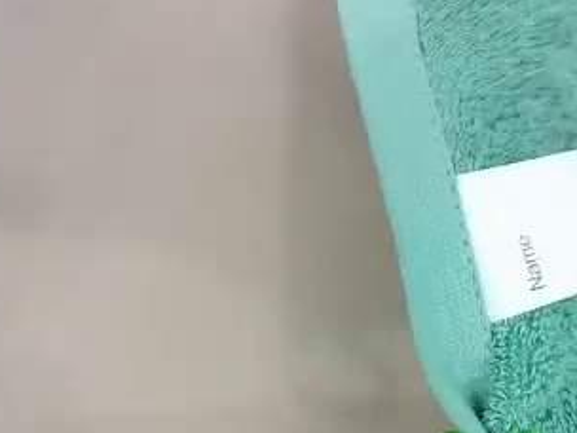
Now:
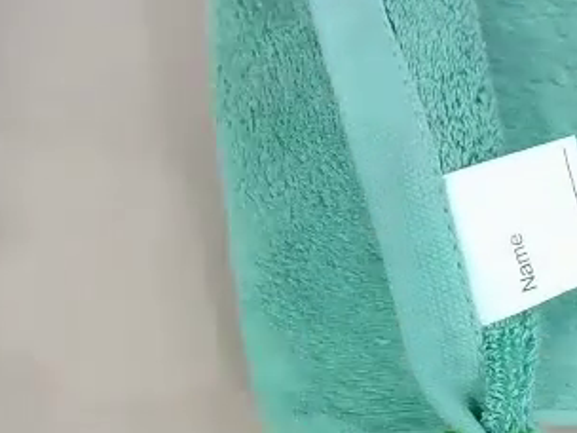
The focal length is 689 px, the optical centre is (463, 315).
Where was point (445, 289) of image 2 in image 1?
moved
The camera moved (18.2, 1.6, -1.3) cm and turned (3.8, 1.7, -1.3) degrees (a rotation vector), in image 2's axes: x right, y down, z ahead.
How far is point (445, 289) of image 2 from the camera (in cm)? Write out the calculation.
Same point in image 1: it moved, so can't triangulate
Depth by eye ≈ 14.7 cm
